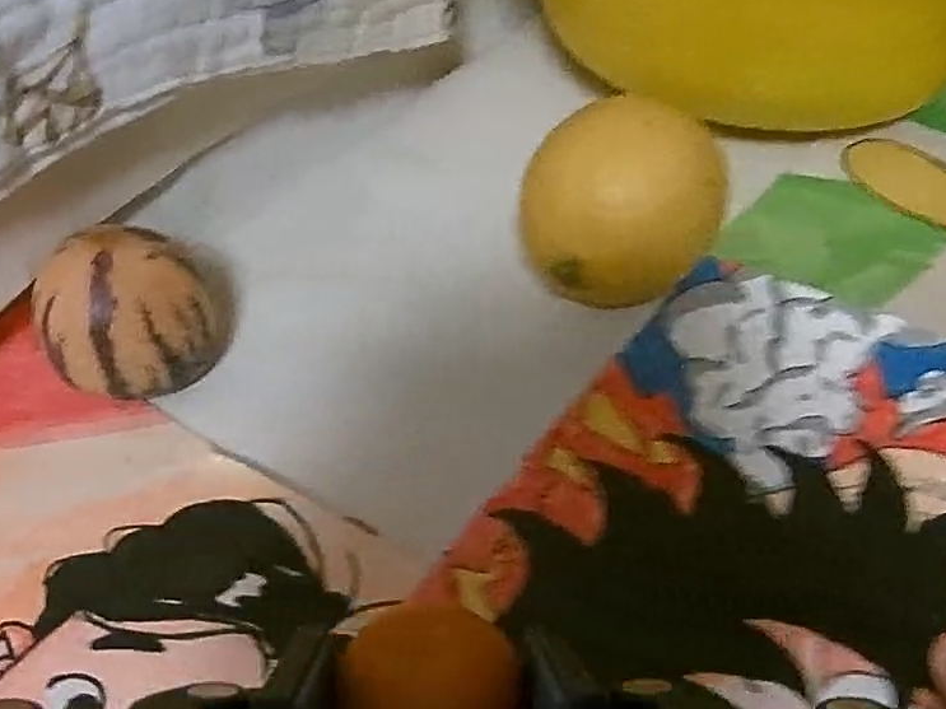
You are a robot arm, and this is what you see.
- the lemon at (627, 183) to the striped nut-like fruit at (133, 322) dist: 5.2 inches
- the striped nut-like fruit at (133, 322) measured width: 1.9 inches
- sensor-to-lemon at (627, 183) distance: 9.2 inches
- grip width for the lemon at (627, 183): 2.1 inches
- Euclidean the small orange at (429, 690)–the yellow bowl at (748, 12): 8.7 inches
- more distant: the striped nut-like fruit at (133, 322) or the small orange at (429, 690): the striped nut-like fruit
